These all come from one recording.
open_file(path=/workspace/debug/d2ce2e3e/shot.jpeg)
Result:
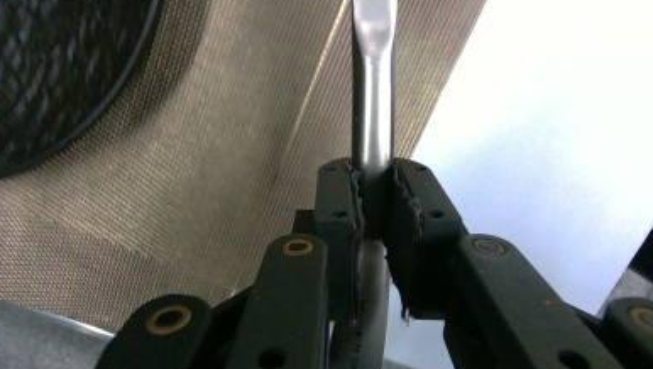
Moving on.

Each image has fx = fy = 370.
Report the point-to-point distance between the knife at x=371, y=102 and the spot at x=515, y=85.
Approx. 0.102 metres
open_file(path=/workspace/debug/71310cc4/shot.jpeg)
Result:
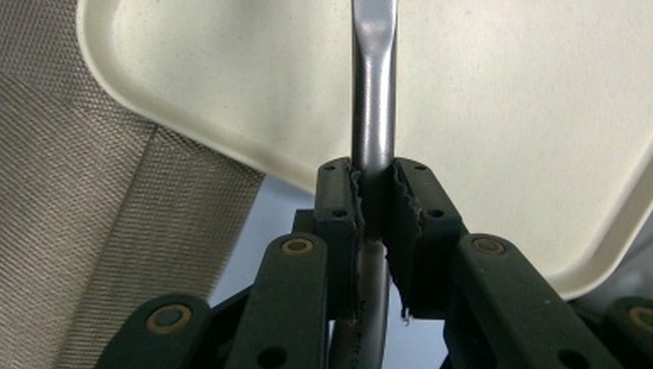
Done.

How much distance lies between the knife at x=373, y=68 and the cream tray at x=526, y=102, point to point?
Approx. 0.127 metres
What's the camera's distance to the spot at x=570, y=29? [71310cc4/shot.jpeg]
Approx. 0.169 metres
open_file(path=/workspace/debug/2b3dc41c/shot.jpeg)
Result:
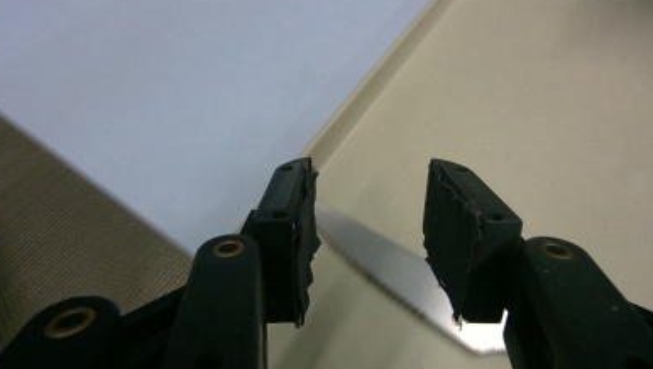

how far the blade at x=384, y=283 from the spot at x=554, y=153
Approx. 0.113 metres
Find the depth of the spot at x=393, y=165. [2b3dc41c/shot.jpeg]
Approx. 0.176 metres
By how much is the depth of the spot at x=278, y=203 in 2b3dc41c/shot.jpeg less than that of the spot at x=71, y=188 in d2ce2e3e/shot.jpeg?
0.081 metres
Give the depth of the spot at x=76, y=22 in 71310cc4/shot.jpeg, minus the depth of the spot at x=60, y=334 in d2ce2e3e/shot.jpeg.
-0.044 metres
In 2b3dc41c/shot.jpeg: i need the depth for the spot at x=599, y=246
Approx. 0.161 metres
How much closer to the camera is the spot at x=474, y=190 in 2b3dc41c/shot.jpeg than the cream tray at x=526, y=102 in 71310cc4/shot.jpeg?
0.090 metres
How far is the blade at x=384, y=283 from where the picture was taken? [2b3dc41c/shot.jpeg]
Approx. 0.149 metres
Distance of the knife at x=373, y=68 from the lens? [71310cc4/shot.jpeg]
Approx. 0.082 metres
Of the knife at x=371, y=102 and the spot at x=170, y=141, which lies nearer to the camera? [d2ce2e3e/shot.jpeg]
The knife at x=371, y=102
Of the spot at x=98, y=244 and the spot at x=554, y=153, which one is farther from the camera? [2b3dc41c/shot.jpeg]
The spot at x=554, y=153
